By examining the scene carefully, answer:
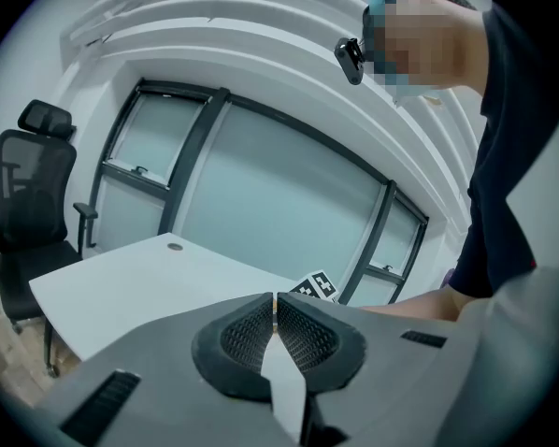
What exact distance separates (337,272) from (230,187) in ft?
4.065

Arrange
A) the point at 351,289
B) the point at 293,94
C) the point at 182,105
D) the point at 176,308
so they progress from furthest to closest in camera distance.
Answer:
1. the point at 351,289
2. the point at 182,105
3. the point at 293,94
4. the point at 176,308

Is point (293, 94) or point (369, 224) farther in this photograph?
point (369, 224)

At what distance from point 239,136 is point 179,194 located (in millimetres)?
627

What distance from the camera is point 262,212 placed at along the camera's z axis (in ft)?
3.535

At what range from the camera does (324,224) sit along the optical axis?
3.898 feet

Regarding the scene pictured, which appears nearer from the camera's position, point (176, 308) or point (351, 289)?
point (176, 308)

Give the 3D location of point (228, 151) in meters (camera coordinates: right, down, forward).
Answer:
(-0.384, -0.546, 0.966)

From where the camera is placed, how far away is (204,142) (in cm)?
89.8

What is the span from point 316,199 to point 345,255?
24.42 inches

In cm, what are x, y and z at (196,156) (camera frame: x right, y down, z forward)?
(-60.9, -49.9, 89.4)

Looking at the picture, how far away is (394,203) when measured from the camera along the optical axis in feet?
4.235

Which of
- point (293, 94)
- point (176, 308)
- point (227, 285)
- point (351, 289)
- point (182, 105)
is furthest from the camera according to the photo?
point (351, 289)

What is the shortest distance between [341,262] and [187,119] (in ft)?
6.087

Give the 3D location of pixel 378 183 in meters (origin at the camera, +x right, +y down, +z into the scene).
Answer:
(0.993, -0.399, 1.237)

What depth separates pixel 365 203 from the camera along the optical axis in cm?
123.7

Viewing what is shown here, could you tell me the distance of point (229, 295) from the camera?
15.79 inches

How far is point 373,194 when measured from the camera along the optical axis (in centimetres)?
124.3

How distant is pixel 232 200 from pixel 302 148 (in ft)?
2.300

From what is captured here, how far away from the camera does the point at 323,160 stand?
1108mm

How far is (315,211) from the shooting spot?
1156 millimetres

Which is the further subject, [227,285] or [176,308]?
[227,285]

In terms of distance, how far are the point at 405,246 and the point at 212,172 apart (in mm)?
2245
